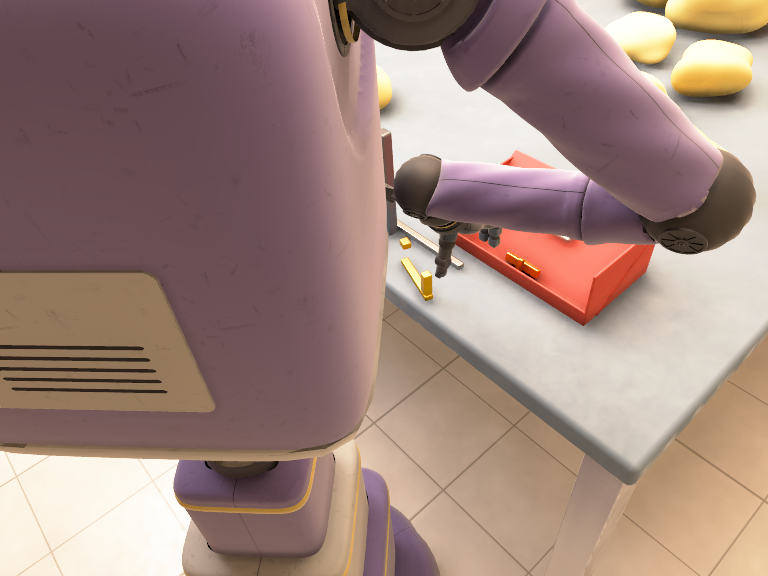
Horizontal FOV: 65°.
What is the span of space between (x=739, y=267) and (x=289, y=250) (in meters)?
0.949

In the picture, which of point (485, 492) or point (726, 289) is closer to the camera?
point (726, 289)

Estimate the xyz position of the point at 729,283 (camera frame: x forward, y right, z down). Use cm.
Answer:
(101.4, 58.2, -0.8)

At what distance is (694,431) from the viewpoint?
5.776ft

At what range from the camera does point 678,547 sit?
153.4 cm

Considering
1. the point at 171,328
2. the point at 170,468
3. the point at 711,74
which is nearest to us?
the point at 171,328

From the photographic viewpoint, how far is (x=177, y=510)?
169.4cm

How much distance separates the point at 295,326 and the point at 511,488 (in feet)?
4.693

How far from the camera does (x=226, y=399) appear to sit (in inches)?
18.48

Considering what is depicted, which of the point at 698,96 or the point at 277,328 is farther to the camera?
the point at 698,96

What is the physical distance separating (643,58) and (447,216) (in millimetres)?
1188

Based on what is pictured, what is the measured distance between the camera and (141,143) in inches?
12.19

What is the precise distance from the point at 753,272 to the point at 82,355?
103.8 centimetres

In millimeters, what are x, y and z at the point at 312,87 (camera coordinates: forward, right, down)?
(321, -38, -107)

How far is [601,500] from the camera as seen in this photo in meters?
0.936

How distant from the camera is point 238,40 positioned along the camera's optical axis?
0.284 metres

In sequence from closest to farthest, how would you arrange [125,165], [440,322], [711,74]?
[125,165] < [440,322] < [711,74]

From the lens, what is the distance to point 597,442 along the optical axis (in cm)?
82.7

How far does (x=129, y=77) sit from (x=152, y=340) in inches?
7.64

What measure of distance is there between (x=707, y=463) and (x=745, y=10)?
1.218 meters

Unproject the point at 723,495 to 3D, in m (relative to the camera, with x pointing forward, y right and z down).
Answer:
(1.621, 0.914, 0.559)

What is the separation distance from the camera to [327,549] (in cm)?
92.2

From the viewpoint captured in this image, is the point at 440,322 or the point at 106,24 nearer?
the point at 106,24
